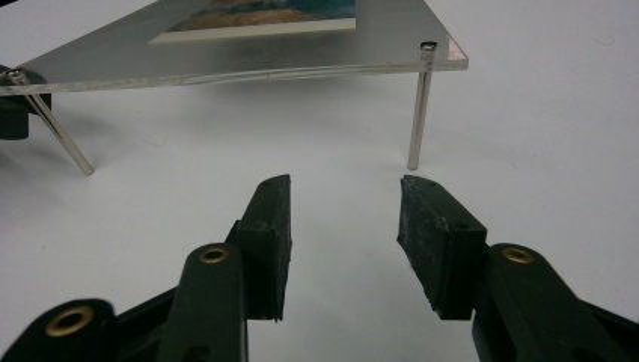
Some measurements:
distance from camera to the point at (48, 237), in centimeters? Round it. That's 19 cm.
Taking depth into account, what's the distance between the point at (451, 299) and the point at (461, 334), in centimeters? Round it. Straight line: 8 cm.
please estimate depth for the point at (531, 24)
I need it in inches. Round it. Approximately 11 in.
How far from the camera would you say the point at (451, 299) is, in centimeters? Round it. It's about 7 cm away.
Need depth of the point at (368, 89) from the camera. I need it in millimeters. Depth: 248 mm.
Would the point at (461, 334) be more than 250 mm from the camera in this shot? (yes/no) No.
